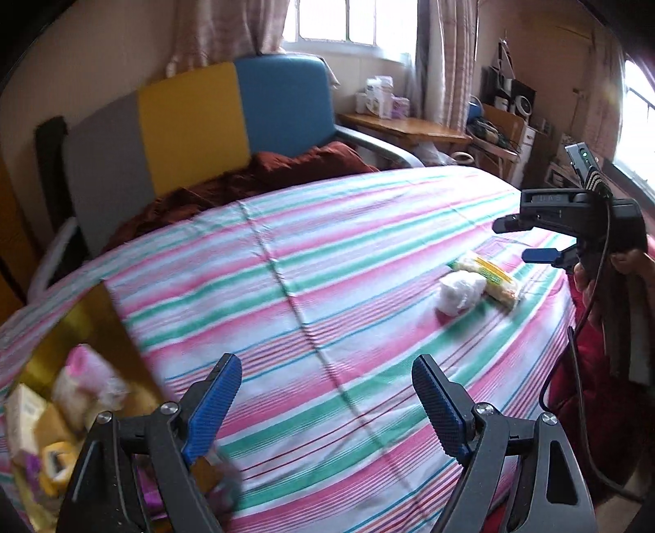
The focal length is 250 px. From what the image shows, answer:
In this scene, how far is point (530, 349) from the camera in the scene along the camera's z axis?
214mm

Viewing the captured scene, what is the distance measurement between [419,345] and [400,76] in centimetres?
168.8

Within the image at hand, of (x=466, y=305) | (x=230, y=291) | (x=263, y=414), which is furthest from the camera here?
(x=230, y=291)

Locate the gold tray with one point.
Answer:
[92, 312]

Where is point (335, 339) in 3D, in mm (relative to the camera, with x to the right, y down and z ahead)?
(9, 50, 236)

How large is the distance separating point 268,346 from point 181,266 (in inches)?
7.41

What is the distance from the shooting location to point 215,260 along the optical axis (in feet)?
1.039

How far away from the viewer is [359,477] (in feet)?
0.479

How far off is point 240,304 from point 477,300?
26.9cm

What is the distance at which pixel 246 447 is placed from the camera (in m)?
0.162

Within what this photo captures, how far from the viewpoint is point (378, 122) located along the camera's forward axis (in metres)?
0.959

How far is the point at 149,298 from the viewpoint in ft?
0.880

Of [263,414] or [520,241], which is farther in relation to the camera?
[520,241]

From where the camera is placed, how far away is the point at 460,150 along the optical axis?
3.489 feet

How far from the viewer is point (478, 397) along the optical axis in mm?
185

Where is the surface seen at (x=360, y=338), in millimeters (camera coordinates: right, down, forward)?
(33, 49, 237)

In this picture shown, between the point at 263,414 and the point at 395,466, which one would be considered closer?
the point at 395,466

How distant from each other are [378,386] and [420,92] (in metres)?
1.725
